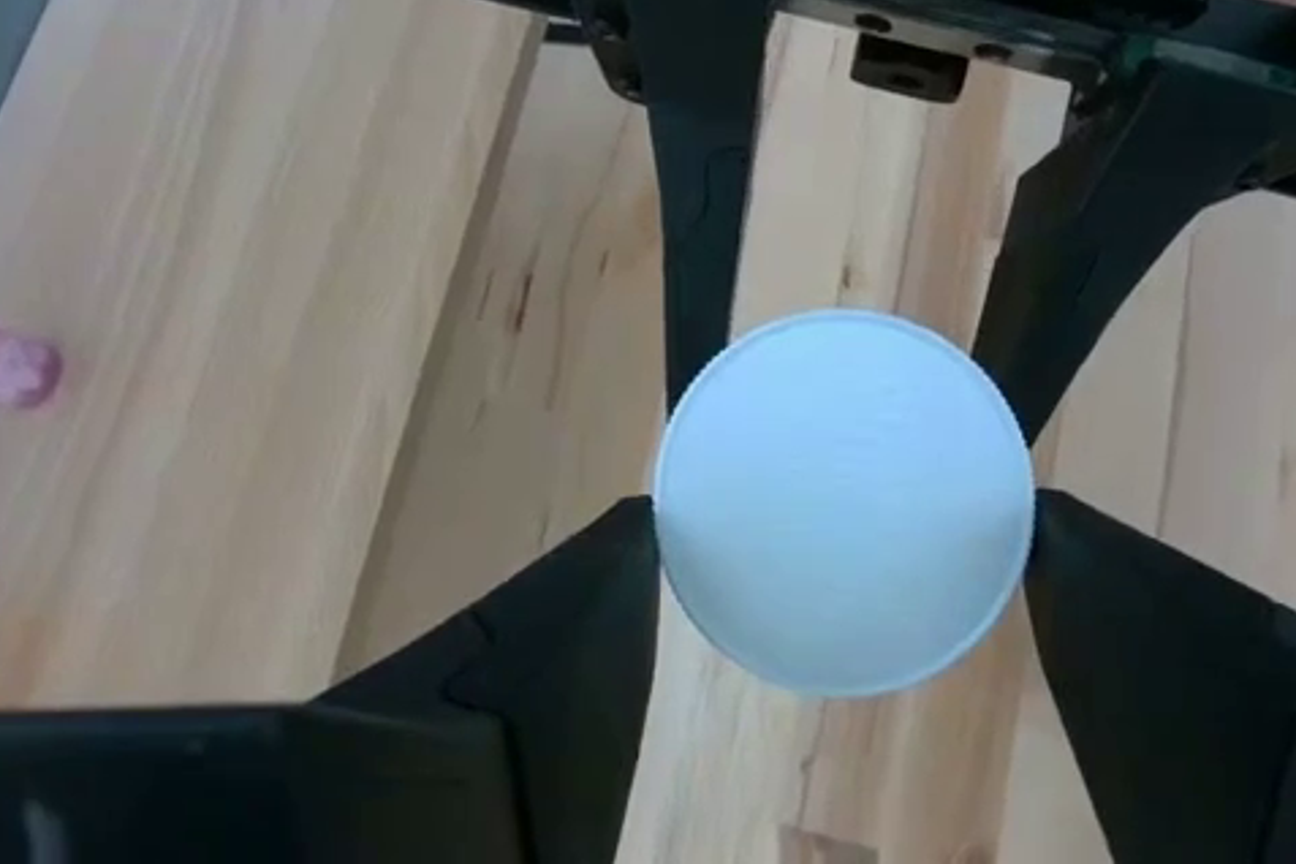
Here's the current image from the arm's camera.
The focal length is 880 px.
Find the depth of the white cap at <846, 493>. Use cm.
10.0
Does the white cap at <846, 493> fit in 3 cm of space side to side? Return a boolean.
false
